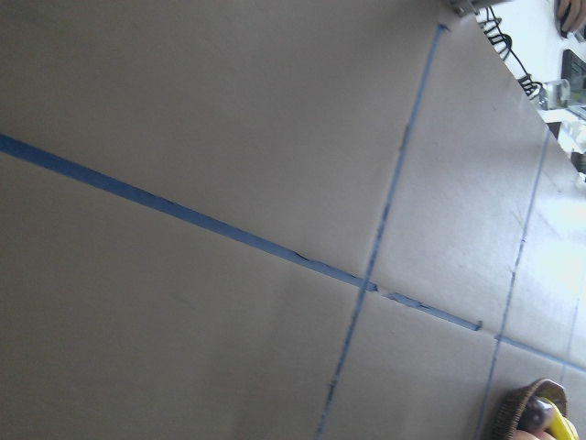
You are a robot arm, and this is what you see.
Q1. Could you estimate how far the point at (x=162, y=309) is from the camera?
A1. 31.6 cm

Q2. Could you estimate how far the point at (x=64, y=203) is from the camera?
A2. 26.8 cm

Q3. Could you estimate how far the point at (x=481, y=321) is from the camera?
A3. 66.5 cm

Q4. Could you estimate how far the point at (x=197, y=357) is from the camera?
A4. 33.8 cm

